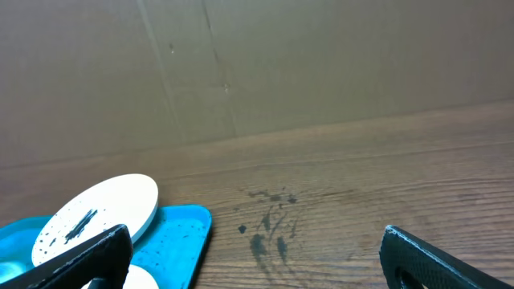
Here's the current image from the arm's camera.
Q1. What's the straight-line gap from fingertip to the white plate at pixel column 118, row 201 in inches?
A1. 17.2in

